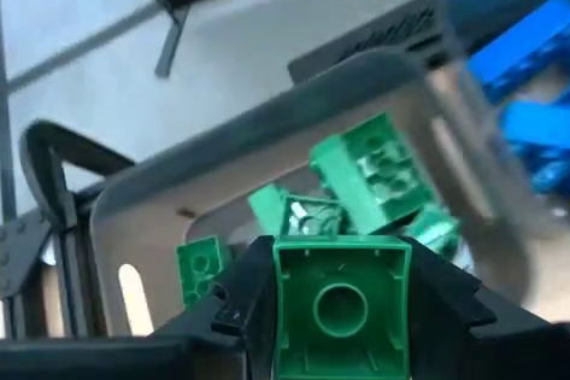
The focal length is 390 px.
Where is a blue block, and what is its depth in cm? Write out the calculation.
Position in the image: (521, 52)
Edges: (514, 24), (544, 65)
Size in the image = √((544 − 514)² + (65 − 24)²) = 51 px
True size ≈ 2.9 cm
Depth = focal length × true size / size in the image = 390 × 2.9 / 51 = 22.2 cm
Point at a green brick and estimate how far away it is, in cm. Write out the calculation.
Position in the image: (432, 228)
Edges: (416, 216), (459, 241)
Size in the image = √((459 − 416)² + (241 − 216)²) = 50 px
True size ≈ 2.6 cm
Depth = focal length × true size / size in the image = 390 × 2.6 / 50 = 20.3 cm
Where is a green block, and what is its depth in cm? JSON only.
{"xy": [341, 274], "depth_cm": 9.2}
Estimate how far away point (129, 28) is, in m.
1.51
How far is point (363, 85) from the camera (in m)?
0.23
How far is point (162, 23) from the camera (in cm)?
145.7
